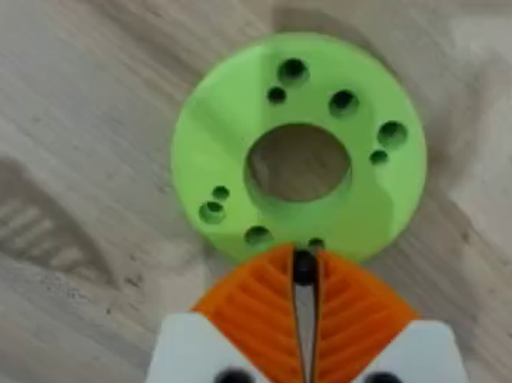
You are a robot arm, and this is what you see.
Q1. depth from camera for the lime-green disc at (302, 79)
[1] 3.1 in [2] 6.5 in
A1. 2

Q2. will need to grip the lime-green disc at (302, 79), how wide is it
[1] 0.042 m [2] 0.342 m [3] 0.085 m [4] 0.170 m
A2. 3

